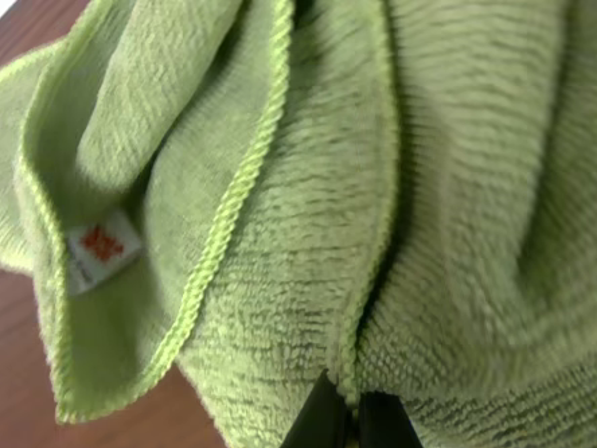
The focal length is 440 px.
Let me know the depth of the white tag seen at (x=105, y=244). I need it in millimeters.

It's 120 millimeters away.

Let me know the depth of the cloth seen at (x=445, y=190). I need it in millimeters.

It's 91 millimeters away.

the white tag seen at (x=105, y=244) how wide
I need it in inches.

Probably around 0.8 inches.

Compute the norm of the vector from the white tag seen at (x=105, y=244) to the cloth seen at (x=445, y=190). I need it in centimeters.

I'd say 9.3 centimeters.

